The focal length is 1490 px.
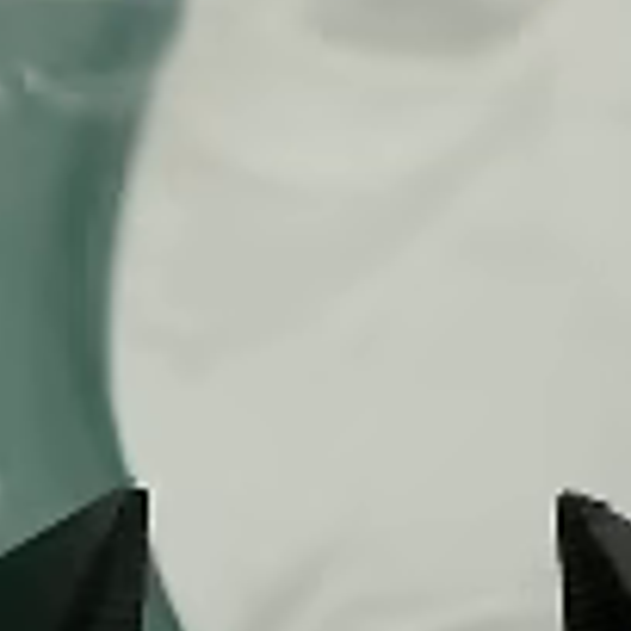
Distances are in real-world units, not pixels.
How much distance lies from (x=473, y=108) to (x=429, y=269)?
3.6 centimetres

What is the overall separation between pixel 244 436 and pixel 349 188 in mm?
60

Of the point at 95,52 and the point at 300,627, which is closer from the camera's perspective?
the point at 95,52

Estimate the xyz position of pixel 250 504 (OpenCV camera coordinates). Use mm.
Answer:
(-14, 41, 323)

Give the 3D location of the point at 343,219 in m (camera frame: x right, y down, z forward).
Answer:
(0.005, -0.019, 0.292)

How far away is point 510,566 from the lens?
356 mm

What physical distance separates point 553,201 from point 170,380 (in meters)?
0.086

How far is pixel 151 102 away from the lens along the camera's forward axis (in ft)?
0.885

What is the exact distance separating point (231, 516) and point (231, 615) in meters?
0.029

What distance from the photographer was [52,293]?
0.931ft

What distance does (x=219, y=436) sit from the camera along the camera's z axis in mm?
311

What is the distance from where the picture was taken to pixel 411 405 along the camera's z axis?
32.1cm

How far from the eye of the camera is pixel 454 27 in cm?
27.7

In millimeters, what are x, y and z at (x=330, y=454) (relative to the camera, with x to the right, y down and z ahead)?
(3, 30, 322)

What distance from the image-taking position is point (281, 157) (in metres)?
0.282

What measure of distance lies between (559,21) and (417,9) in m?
0.029

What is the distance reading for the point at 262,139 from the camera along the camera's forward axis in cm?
27.9

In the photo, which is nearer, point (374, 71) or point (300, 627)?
point (374, 71)

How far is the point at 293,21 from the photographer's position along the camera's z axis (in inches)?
10.58

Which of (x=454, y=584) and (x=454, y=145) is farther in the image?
(x=454, y=584)

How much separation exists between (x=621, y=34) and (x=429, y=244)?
0.056m
